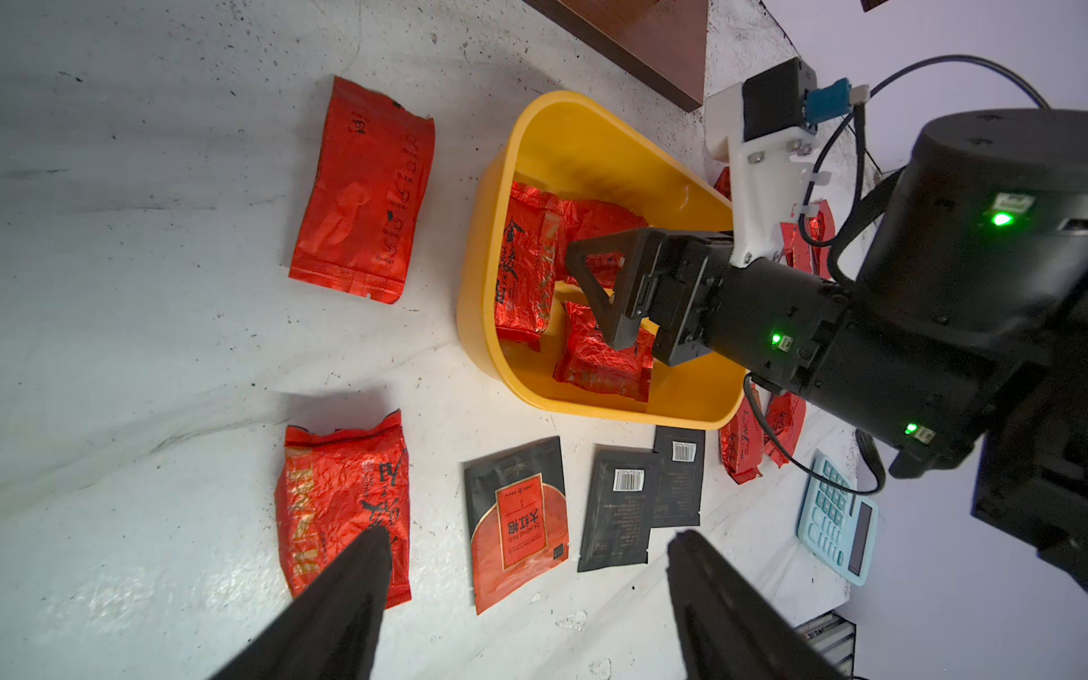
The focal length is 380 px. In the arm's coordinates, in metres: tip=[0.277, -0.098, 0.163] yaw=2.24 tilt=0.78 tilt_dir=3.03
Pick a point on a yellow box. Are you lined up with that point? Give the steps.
Yellow box: pixel (572, 152)
Where the gripper would land if lowered straight down: (398, 452)
Gap right in the image ≈ 0.103 m
Gap up in the image ≈ 0.171 m
Image right, in the arm's axes = (cos(yaw), sin(yaw)) = (cos(2.24), sin(2.24)) = (-0.620, 0.784)
Image up, in the arm's axes = (-sin(yaw), cos(yaw)) = (-0.784, -0.620)
Move = gap right * image right + gap up * image up = 0.103 * (-0.620, 0.784) + 0.171 * (-0.784, -0.620) = (-0.198, -0.025) m
New position = tip + move = (0.277, -0.098) + (-0.198, -0.025) = (0.079, -0.123) m
Distance to move = sqrt((-0.198)^2 + (-0.025)^2) = 0.200 m
Lined up (within 0.02 m)? 0.200 >= 0.02, so no
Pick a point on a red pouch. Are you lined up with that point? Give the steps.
Red pouch: pixel (353, 249)
Where the gripper would land if lowered straight down: (398, 452)
Gap right in the image ≈ -0.021 m
Gap up in the image ≈ 0.099 m
Image right, in the arm's axes = (cos(yaw), sin(yaw)) = (cos(2.24), sin(2.24)) = (-0.620, 0.784)
Image up, in the arm's axes = (-sin(yaw), cos(yaw)) = (-0.784, -0.620)
Move = gap right * image right + gap up * image up = -0.021 * (-0.620, 0.784) + 0.099 * (-0.784, -0.620) = (-0.065, -0.078) m
New position = tip + move = (0.277, -0.098) + (-0.065, -0.078) = (0.212, -0.176) m
Distance to move = sqrt((-0.065)^2 + (-0.078)^2) = 0.102 m
Lined up (within 0.02 m)? 0.102 >= 0.02, so no
